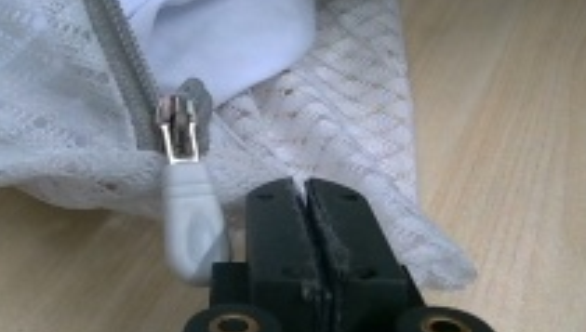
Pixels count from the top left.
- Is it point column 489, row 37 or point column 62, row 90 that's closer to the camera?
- point column 62, row 90
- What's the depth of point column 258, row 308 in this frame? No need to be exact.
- around 7 centimeters
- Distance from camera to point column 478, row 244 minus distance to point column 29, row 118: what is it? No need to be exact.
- around 2 centimeters
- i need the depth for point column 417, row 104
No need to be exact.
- around 16 centimeters
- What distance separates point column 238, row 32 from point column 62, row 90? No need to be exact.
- around 4 centimeters
